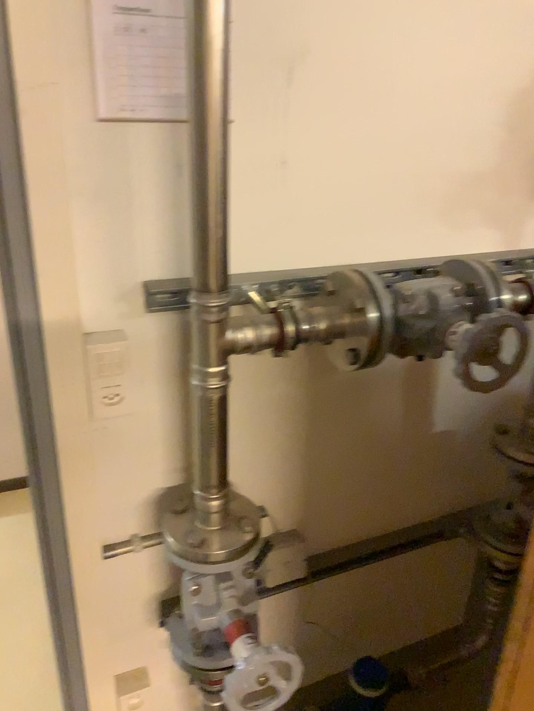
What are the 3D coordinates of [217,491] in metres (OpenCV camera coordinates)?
(-0.08, 0.23, 0.95)

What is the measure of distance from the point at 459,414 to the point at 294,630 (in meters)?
0.67

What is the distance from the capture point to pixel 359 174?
3.54 ft

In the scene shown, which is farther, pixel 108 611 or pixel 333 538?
pixel 333 538

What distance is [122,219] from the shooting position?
94 centimetres

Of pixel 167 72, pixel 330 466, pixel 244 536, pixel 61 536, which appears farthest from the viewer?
pixel 330 466

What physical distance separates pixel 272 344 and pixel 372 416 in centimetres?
51

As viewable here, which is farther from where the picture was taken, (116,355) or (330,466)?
(330,466)

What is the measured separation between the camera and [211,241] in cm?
79

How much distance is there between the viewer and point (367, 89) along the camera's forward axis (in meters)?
1.02

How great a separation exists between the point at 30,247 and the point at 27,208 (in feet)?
0.19

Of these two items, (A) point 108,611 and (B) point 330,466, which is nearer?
(A) point 108,611

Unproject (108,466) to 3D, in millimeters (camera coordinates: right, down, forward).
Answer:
(-285, 216, 1075)

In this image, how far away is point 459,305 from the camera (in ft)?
3.08

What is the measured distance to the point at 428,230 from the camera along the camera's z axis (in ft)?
3.90

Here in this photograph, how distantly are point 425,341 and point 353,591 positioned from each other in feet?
2.83

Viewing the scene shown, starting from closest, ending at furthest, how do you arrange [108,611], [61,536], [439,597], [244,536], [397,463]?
[244,536]
[61,536]
[108,611]
[397,463]
[439,597]

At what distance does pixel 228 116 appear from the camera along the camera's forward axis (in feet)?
2.53

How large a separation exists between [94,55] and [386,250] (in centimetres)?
62

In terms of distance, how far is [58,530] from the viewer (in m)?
1.07

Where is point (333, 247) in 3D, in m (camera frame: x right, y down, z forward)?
(0.13, -0.19, 1.11)

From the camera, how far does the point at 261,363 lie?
1138 mm

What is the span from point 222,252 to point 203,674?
74 centimetres
